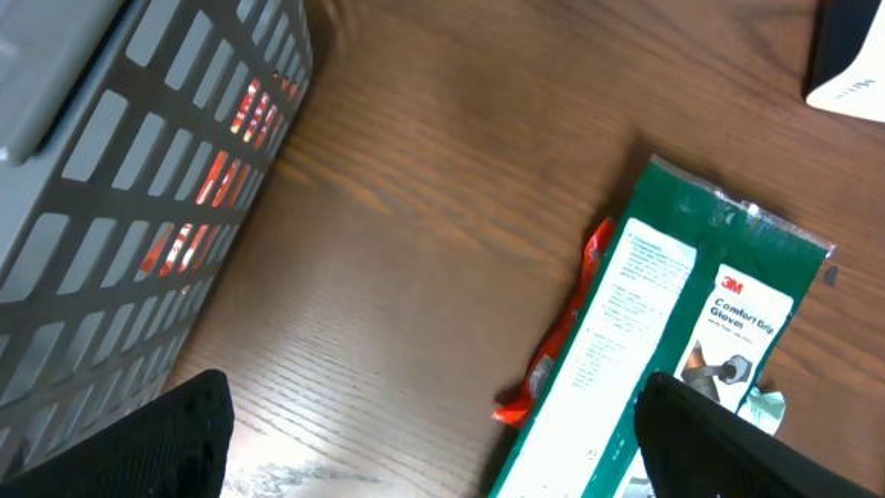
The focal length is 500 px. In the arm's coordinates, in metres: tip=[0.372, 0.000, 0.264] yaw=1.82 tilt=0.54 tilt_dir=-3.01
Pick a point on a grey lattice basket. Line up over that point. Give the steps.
Grey lattice basket: at (89, 232)
Spot straight below the gripper: (403, 299)
Error right in the picture ~ -0.101 m
Error up in the picture ~ 0.035 m
Picture right, in the arm's axes = (cos(yaw), sin(yaw)) = (cos(1.82), sin(1.82)) = (-0.247, 0.969)
Picture up, in the arm's axes = (-sin(yaw), cos(yaw)) = (-0.969, -0.247)
Move = error right * picture right + error up * picture up = -0.101 * (-0.247, 0.969) + 0.035 * (-0.969, -0.247) = (-0.009, -0.107) m
Target = tip + move = (0.372, 0.000) + (-0.009, -0.107) = (0.363, -0.107) m
Length of the move = sqrt((-0.009)**2 + (-0.107)**2) = 0.107 m
Lined up before the move (within 0.02 m)? 0.107 >= 0.02, so no
